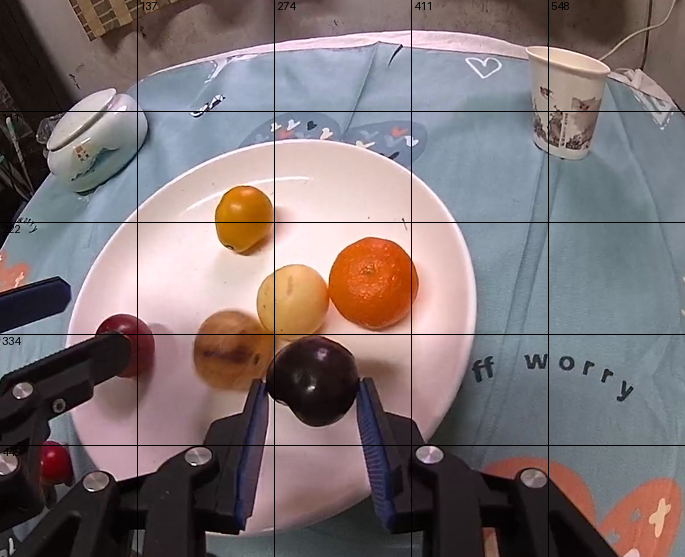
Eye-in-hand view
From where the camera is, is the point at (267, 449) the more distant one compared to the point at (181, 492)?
yes
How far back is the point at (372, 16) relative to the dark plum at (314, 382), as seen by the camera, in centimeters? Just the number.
61.6
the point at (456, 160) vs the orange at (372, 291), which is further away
point at (456, 160)
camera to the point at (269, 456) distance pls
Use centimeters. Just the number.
15.3
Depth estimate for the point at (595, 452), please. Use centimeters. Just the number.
12.7
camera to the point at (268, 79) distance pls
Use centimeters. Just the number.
36.6
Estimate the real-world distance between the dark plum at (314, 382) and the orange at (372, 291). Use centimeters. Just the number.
6.8
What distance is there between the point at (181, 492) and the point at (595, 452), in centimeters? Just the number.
18.2
